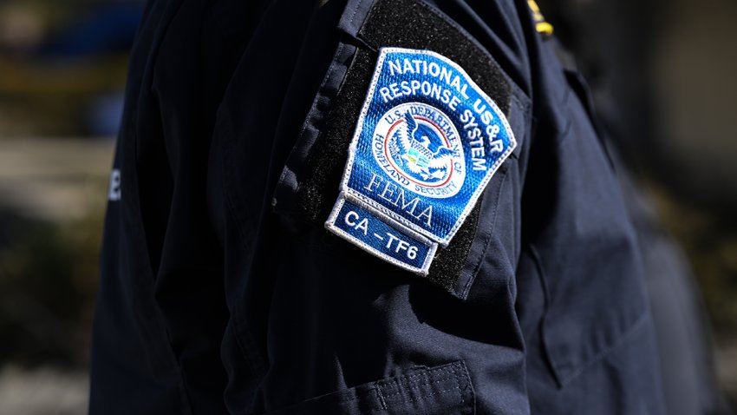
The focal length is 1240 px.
Looking at this photo, what's the depth of the fema patch at (417, 157) in centimetres? Answer in JSON.
=> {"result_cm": 55.3}
What's the 3D distance the spot at (509, 80) to the fema patch at (417, 157) in centimetres? Answer in JSON.
=> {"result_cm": 7.2}
Could you estimate how far the spot at (525, 292) is from the camera in centimetres? Answer in JSON.
=> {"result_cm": 62.5}
Report the point-to-point distance between the spot at (157, 191) and the spot at (525, 292). [centimetres] Answer in JSON.
=> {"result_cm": 19.2}
From this vantage point, how far off is the spot at (509, 80) in centimetres? Answer in JSON.
=> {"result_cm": 59.3}
how far away is the spot at (157, 191) from the camera in this shot
[centimetres] Answer in JSON.
=> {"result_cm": 62.0}
I need to know if the spot at (451, 330) is closer than 41 cm to the camera. Answer in JSON.
=> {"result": false}
